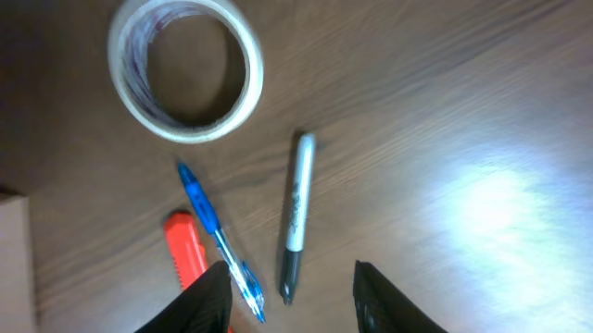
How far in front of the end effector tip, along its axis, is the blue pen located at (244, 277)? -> 11.0 centimetres
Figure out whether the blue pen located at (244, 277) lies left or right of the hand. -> Left
